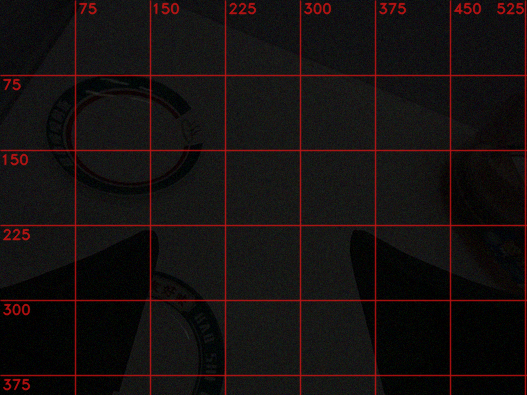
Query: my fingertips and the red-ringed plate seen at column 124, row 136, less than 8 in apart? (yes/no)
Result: no
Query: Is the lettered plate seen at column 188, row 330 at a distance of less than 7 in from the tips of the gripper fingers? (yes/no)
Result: no
